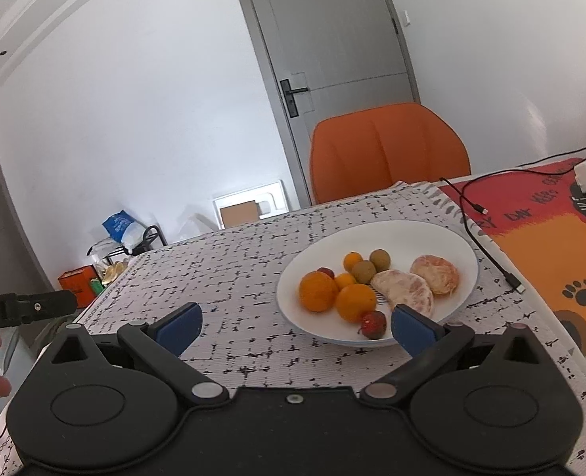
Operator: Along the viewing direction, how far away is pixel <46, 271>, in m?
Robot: 2.184 m
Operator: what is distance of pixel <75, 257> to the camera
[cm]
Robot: 212.8 cm
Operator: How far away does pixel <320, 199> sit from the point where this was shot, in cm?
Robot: 75.7 cm
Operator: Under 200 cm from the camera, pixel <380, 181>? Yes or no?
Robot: yes
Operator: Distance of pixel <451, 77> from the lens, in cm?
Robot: 108.3 cm
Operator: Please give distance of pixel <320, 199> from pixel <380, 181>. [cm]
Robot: 20.4 cm
